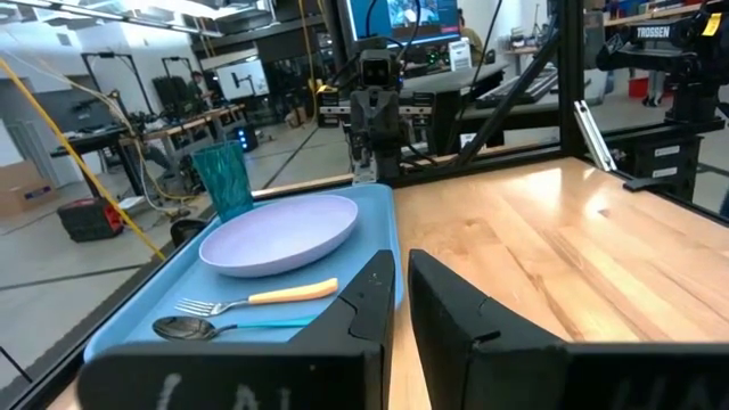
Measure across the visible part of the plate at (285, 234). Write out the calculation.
Physical size ≈ 23.8 cm
Opposite edges: (204, 262), (357, 211)
Size in pixels = √((357 − 204)² + (262 − 211)²) = 161 px
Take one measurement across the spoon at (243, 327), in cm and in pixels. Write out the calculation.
Physical size ≈ 15.4 cm
Opposite edges: (153, 328), (295, 327)
Size in pixels = √((295 − 153)² + (328 − 327)²) = 142 px
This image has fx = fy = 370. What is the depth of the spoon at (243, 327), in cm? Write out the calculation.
Depth = focal length × physical size / size in pixels = 370 × 15.4 / 142 = 40.1 cm
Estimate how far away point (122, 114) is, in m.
3.802
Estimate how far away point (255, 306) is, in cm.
45.0
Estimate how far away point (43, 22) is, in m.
4.261
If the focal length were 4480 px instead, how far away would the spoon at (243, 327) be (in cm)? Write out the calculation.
Depth = focal length × physical size / size in pixels = 4480 × 15.4 / 142 = 485.9 cm
